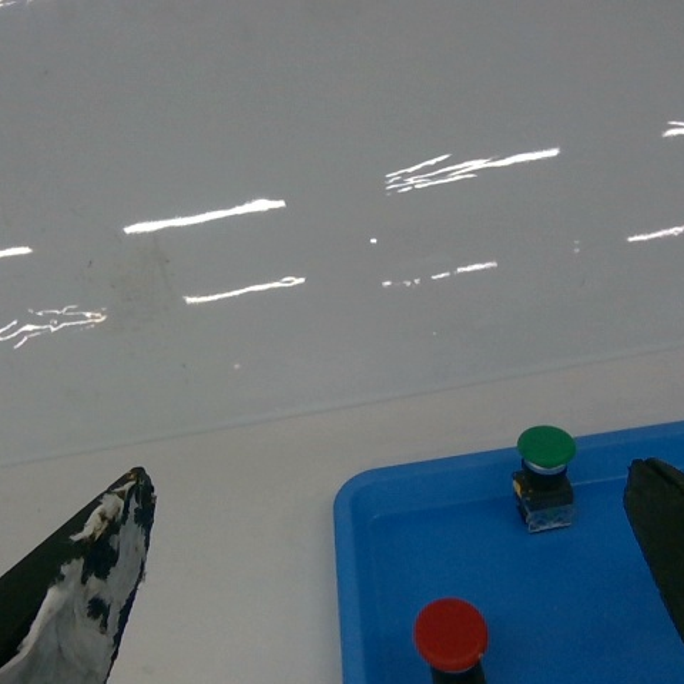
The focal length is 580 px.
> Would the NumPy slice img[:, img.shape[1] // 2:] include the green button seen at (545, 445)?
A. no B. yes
B
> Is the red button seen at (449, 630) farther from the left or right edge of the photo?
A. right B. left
B
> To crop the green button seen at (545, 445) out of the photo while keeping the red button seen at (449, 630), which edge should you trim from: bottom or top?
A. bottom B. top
B
